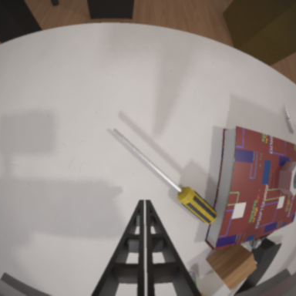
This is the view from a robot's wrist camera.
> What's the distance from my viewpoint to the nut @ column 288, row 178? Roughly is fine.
12 centimeters
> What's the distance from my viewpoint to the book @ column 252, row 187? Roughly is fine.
13 centimeters
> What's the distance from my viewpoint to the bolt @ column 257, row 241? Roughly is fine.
14 centimeters
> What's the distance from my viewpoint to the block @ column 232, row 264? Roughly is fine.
11 centimeters
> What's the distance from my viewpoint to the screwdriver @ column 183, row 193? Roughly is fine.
13 centimeters
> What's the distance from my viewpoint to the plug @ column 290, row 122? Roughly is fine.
16 centimeters
